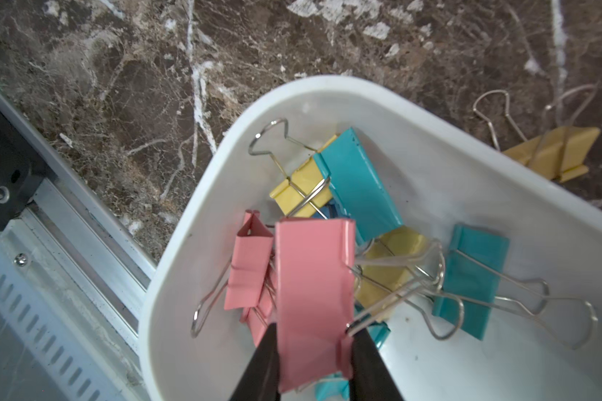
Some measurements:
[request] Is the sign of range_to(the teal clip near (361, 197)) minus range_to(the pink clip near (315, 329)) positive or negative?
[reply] positive
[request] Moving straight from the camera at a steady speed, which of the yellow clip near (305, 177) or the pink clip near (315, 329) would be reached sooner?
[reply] the pink clip
